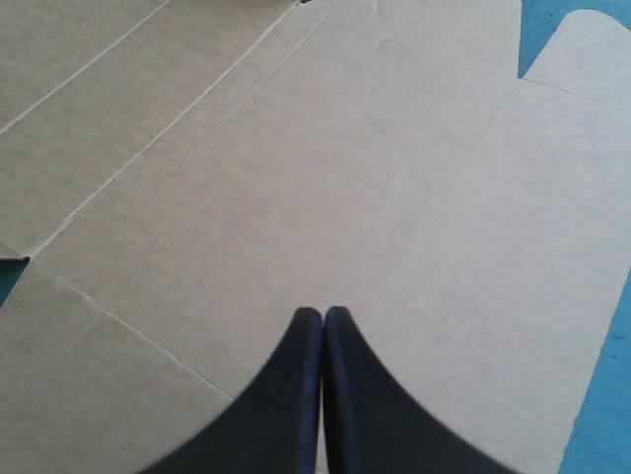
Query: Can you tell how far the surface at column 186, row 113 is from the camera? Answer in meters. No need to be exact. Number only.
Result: 0.33
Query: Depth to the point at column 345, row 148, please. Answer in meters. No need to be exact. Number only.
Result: 0.31
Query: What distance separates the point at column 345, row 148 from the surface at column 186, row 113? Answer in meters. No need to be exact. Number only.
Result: 0.11
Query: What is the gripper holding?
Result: Nothing that can be seen
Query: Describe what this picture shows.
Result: A dark two-fingered gripper points at a flat, creased sheet of brownish-grey card or paper, with a blue surface showing at the right.
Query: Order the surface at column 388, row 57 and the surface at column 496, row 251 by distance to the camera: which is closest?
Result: surface at column 496, row 251
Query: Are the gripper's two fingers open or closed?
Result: Closed, or very nearly so
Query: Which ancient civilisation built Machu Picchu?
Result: Machu Picchu was built by the Inca in the 15th century.
